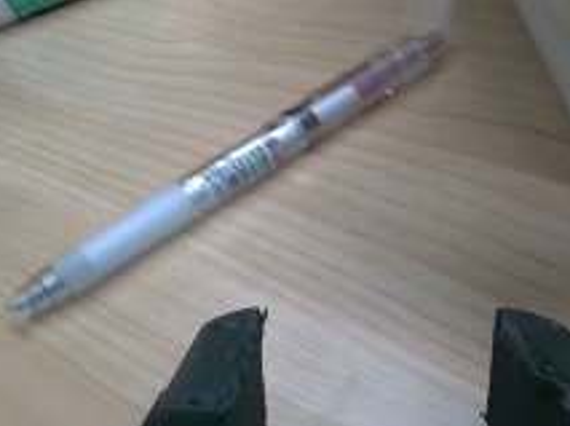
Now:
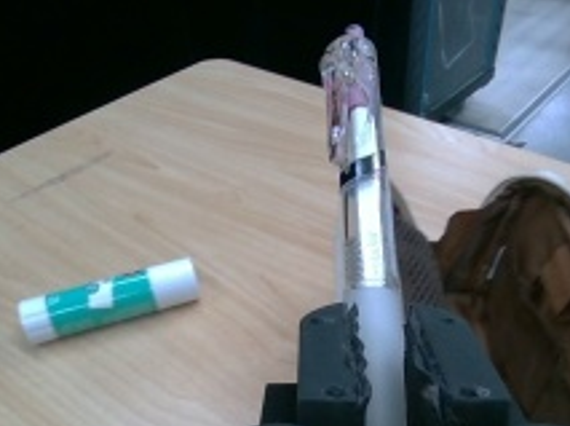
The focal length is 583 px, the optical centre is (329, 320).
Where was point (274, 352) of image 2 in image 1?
out of view
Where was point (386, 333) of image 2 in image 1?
moved
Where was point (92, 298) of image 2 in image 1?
out of view
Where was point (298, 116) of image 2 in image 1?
out of view
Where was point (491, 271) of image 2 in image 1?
out of view
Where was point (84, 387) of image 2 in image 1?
[50, 57]
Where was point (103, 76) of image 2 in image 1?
out of view
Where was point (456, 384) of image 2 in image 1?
on the gripper
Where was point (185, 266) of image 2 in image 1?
out of view
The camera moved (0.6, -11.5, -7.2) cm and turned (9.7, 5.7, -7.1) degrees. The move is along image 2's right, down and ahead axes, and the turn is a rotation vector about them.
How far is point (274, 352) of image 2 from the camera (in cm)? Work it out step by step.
Same point in image 1: out of view, so can't triangulate
Depth ≈ 32.2 cm
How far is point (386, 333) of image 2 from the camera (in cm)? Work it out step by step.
Same point in image 1: it moved, so can't triangulate
Depth ≈ 10.6 cm
